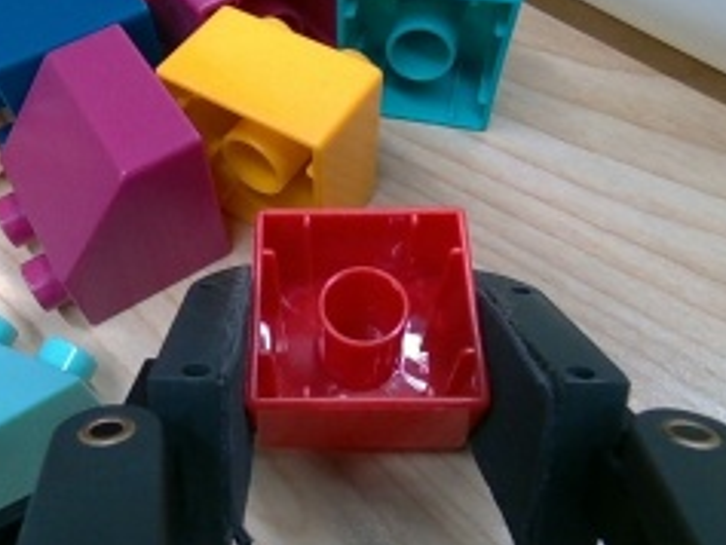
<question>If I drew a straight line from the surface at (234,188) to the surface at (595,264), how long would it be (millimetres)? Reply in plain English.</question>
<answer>From the surface at (234,188) to the surface at (595,264) it is 67 millimetres.</answer>
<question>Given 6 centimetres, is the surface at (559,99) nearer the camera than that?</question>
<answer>no</answer>
